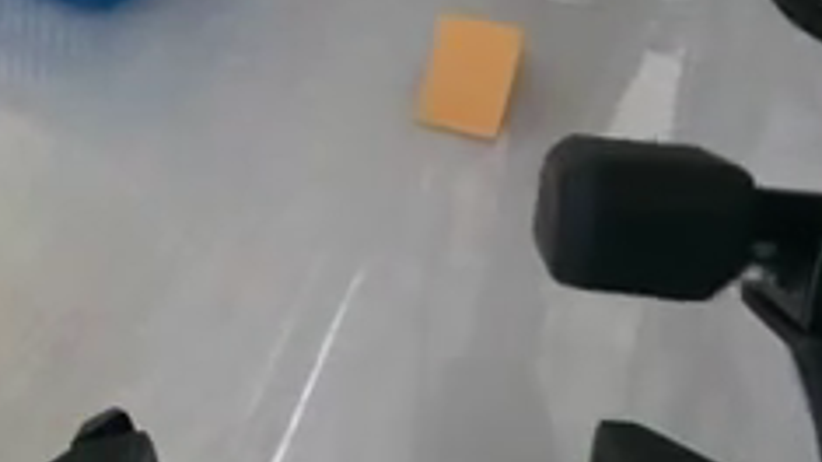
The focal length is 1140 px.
From this photo, how wide is the orange block seen at (473, 75) in cm? Reply in plain English.
Width-wise, the orange block seen at (473, 75) comes in at 3.2 cm.
distance from camera to the orange block seen at (473, 75) in cm? Reply in plain English.
The orange block seen at (473, 75) appears at a camera distance of 40.8 cm.
